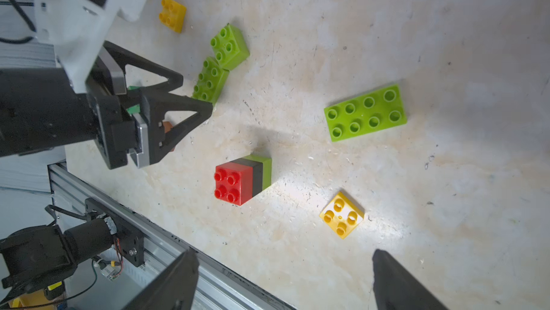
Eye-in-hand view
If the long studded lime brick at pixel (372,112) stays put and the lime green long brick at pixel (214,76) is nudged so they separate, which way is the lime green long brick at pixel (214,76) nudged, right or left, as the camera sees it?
left
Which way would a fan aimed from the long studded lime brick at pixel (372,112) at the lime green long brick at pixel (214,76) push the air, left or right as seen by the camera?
left
